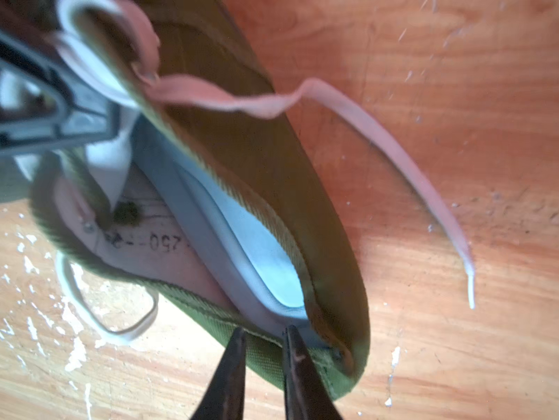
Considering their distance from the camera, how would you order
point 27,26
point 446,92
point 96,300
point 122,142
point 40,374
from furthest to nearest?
point 40,374
point 96,300
point 446,92
point 122,142
point 27,26

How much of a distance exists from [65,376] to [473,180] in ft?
1.138

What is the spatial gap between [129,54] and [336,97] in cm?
10.4

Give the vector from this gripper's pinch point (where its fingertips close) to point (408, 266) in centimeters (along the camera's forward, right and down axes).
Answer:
(5.1, 8.2, -1.7)

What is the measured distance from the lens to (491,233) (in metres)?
0.137

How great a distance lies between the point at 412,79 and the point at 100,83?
140 millimetres

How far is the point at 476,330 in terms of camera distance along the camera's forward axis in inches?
5.85

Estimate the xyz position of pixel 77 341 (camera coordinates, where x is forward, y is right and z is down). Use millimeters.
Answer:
(196, -176, 106)

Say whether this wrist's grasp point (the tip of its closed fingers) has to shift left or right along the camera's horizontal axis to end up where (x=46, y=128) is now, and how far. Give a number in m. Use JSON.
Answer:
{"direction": "left", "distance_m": 0.065}

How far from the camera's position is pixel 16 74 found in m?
0.057

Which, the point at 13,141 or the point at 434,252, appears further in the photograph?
the point at 434,252

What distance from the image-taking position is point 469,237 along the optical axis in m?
0.139

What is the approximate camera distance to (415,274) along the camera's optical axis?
0.147m

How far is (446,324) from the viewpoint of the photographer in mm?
150

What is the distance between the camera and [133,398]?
199mm

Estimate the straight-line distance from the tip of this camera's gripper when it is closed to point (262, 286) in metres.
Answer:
0.051

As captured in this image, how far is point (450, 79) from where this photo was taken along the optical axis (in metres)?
0.126

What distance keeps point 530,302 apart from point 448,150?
0.093 m

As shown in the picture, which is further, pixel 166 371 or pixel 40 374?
pixel 40 374

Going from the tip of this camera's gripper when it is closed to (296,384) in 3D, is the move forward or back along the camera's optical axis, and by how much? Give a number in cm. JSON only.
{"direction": "back", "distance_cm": 2.6}

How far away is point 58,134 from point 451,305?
0.662 feet

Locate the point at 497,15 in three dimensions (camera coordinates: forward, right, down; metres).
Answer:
(0.118, 0.105, -0.088)

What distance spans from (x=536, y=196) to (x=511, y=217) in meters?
0.014

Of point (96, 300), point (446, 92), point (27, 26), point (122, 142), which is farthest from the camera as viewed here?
point (96, 300)

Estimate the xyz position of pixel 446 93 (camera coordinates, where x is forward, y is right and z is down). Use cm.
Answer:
(12.7, 8.7, -5.7)

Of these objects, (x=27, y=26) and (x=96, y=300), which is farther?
(x=96, y=300)

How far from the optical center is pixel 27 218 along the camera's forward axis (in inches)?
7.08
